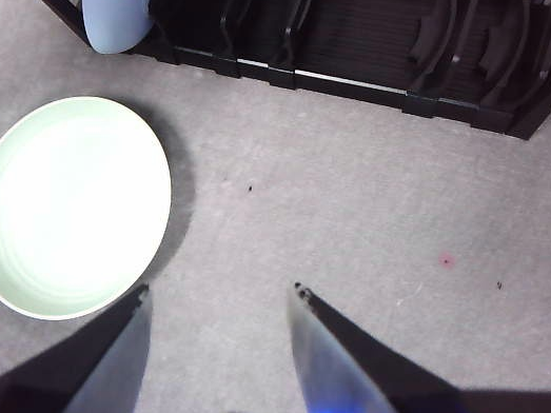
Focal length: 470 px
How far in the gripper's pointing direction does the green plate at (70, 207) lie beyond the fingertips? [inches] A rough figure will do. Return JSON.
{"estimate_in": 12}
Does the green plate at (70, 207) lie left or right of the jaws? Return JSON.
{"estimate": "left"}
